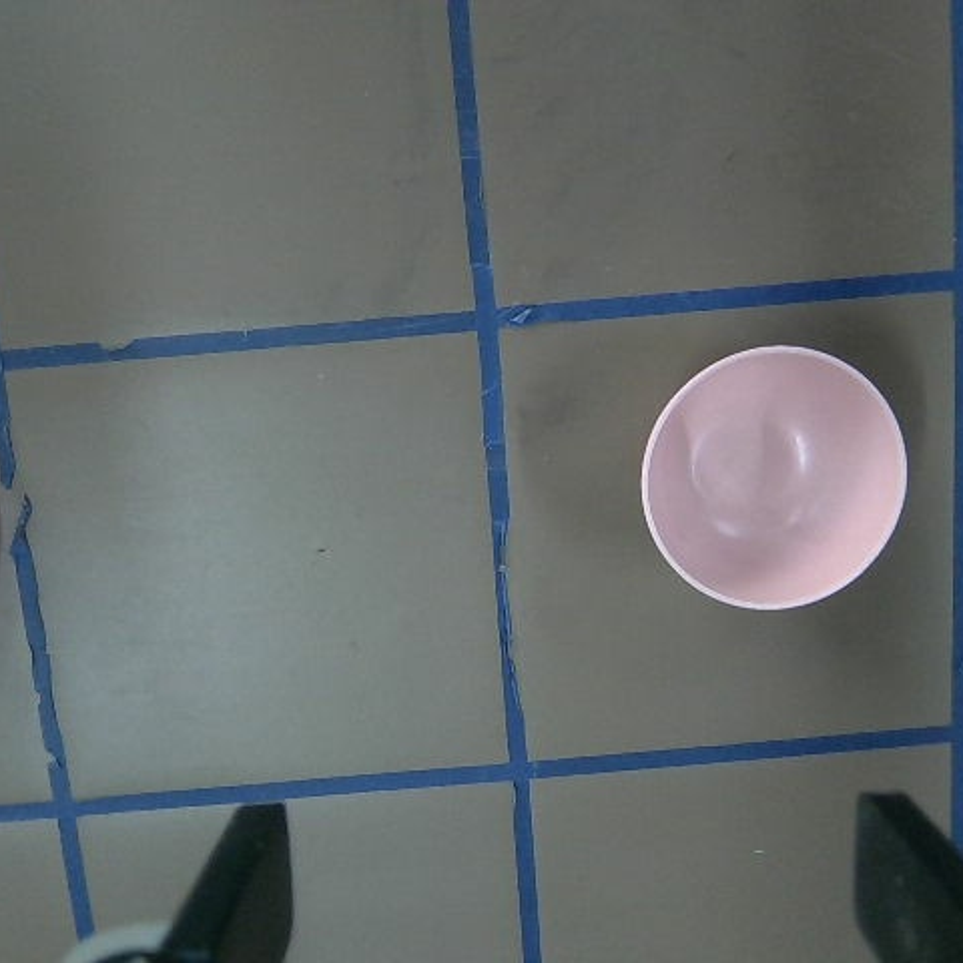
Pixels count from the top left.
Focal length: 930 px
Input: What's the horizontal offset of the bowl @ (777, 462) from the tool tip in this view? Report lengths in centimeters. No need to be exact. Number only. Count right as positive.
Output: 12
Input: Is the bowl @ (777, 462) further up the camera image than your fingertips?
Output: yes
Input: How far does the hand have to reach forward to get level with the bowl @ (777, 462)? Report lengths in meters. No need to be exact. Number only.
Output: 0.31
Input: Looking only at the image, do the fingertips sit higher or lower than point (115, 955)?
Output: higher
